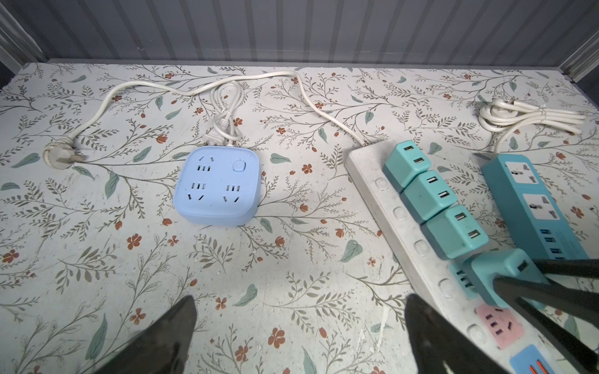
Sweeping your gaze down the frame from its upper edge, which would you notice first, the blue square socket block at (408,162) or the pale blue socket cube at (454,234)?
The blue square socket block
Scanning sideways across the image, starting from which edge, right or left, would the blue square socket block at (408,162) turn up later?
Left
